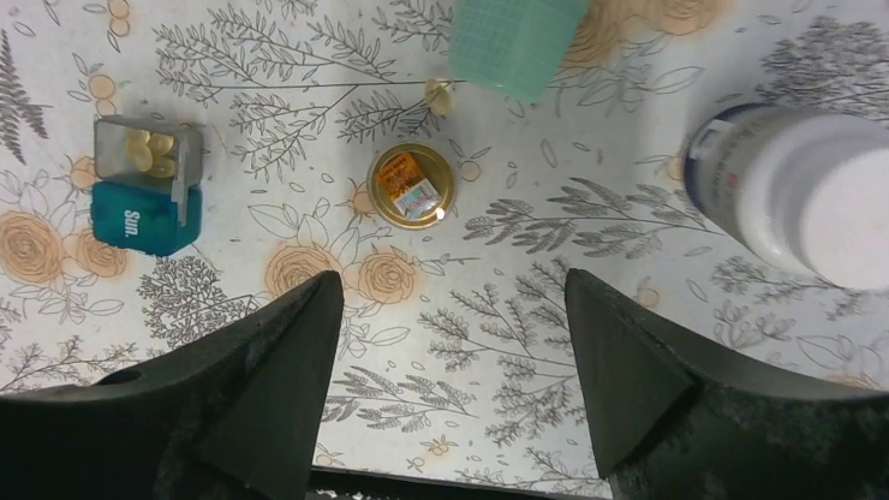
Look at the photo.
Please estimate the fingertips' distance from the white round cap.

~4.4 in

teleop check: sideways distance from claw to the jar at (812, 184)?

3.7 in right

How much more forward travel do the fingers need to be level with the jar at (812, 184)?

~0.4 in

